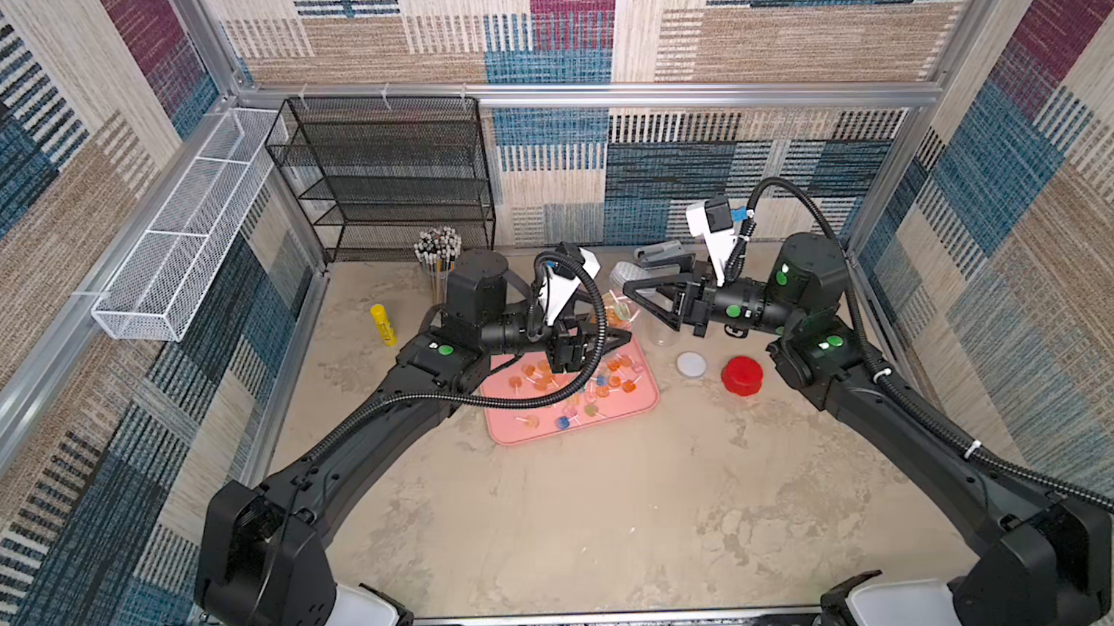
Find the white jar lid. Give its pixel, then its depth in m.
(691, 364), 1.037 m
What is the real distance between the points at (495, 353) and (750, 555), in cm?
52.1
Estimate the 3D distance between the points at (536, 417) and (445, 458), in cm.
16.7
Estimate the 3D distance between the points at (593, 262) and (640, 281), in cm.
5.8
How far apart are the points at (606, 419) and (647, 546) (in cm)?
21.4
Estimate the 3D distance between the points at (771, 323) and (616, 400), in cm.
41.7
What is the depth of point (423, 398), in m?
0.539
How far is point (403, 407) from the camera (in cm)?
52.5
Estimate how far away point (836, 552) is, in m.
0.835
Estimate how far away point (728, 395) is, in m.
1.005
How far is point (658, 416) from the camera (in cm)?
97.7
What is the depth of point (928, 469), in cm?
48.2
